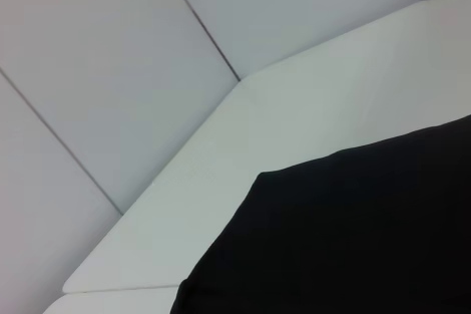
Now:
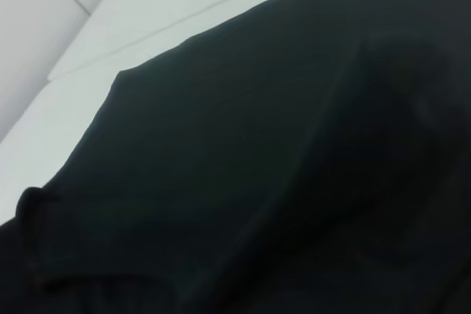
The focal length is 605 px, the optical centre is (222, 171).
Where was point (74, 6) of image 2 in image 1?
[106, 202]
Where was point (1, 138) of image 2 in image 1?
out of view
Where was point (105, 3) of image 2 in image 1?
[139, 204]
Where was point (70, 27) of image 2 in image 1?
[98, 225]
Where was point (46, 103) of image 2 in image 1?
out of view
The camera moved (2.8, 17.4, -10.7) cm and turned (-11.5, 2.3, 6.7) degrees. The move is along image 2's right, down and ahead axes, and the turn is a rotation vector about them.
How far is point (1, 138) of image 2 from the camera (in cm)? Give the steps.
Match in image 1: out of view, so can't triangulate
Estimated depth ≈ 101.0 cm
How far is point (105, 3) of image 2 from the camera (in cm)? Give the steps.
Match in image 1: (139, 204)
Lens distortion: small
With the camera's turn undone = (139, 204) rotated by (11.5, -2.3, -6.7) degrees = (111, 93)
Disparity in y = 93 - 3 = 90 px
Pixels from centre = 93 - 171 = -78 px
Depth = (focal length · move down - pixels from centre · move ahead) / disparity = (605 · 17.4 - (-78) · (-10.7)) / 90 = (10527 - 834.6) / 90 = 9692.4 / 90 = 107.7 cm
